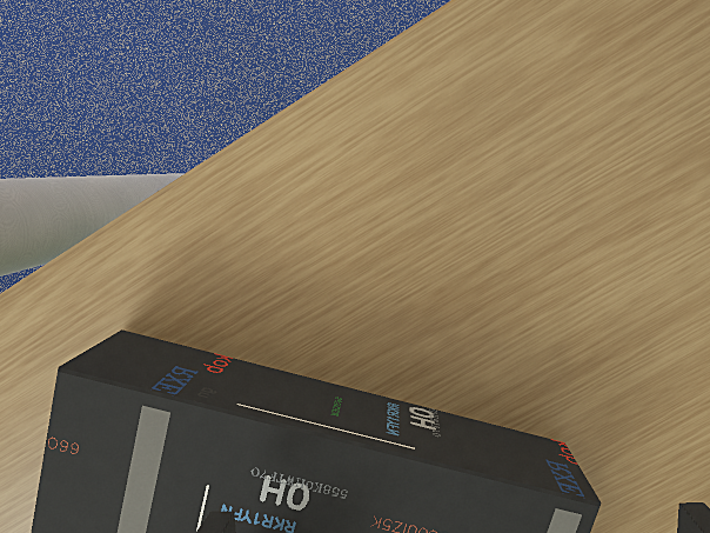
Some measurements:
Please compare the box at <286, 462> and the surface at <17, 167> and say which is nearer to the camera.
=> box at <286, 462>
For this image, determine the depth of the surface at <265, 458>. [m] Digits only.
=> 0.149
how far apart the surface at <455, 477> and the box at <286, 462>
[m] Digits only.
=> 0.046
What distance is the surface at <455, 477> from the camera at? [m] Digits only.
=> 0.145
How much is the distance from the surface at <278, 525> to the surface at <17, 167>? [m] Digits only.
=> 1.226
Let me know the depth of the surface at <278, 525>. [m] Digits only.
=> 0.152
What's the distance between the surface at <265, 458> and the surface at <116, 65>? [m] Digits only.
=> 1.137
Depth of the surface at <535, 220> from the viewer? [m] Digits only.
=> 0.166
